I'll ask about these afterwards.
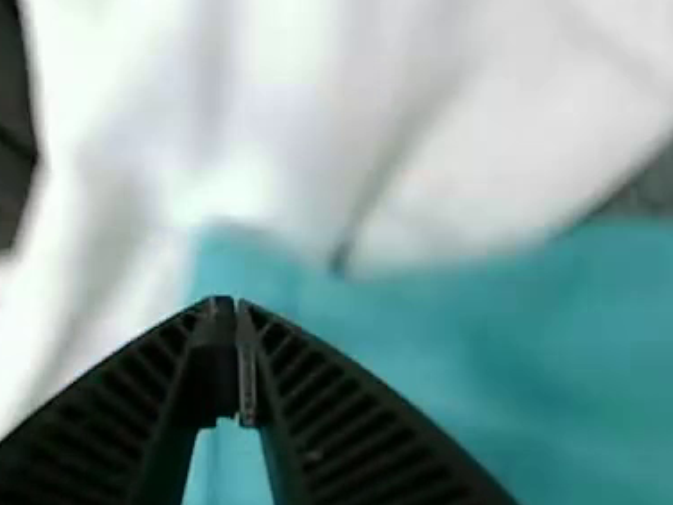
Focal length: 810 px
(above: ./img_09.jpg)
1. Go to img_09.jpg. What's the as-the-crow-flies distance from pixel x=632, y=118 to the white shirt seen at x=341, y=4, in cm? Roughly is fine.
7 cm
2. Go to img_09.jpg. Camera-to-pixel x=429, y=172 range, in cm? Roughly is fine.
18 cm
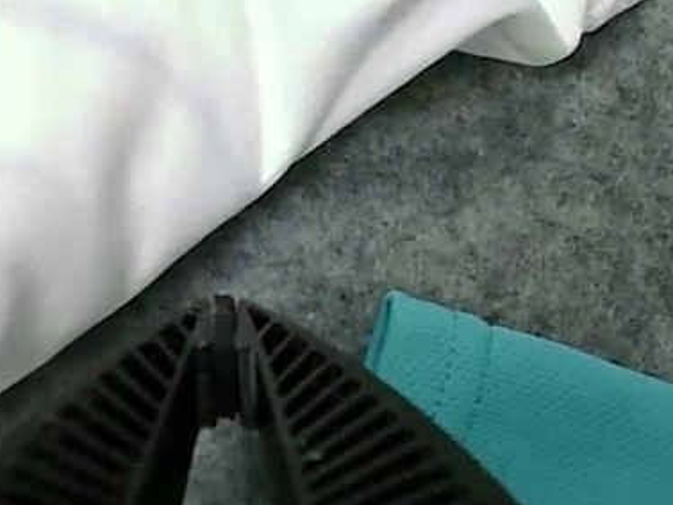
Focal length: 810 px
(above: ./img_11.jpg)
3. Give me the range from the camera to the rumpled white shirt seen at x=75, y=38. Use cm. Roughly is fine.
12 cm
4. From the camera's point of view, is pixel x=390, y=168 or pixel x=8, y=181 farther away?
Pixel x=390, y=168
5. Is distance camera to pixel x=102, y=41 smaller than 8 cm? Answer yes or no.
No
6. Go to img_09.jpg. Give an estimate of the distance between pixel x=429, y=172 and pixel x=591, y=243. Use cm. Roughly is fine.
4 cm
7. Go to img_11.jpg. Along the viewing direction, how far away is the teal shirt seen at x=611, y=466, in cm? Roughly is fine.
16 cm
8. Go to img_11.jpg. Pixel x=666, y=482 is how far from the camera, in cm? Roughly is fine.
16 cm
